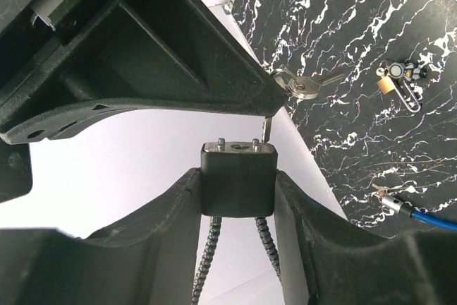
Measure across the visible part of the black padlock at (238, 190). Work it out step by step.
Real span ≈ 3.3 cm
Opposite edges: (238, 217), (239, 142)
Apparent span = √((239 − 238)² + (217 − 142)²) = 75 px
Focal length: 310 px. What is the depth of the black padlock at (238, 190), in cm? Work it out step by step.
Distance = focal length × real span ÷ apparent span = 310 × 3.3 ÷ 75 = 13.6 cm
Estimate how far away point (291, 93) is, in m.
0.140
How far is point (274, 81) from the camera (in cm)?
13.6
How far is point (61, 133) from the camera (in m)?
0.154
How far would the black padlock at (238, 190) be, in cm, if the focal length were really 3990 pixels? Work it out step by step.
Distance = focal length × real span ÷ apparent span = 3990 × 3.3 ÷ 75 = 175.6 cm
